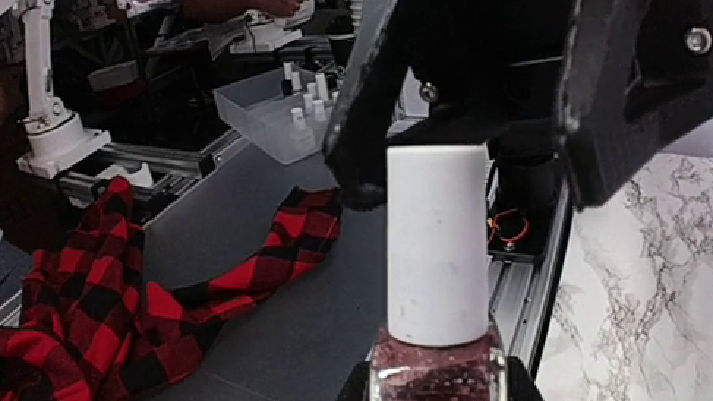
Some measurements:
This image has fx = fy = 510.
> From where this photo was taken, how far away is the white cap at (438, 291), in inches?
The white cap at (438, 291) sits about 2.8in away.
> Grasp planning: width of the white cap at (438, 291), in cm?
I'd estimate 1.4cm.
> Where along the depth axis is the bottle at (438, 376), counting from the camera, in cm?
About 6.8cm from the camera.
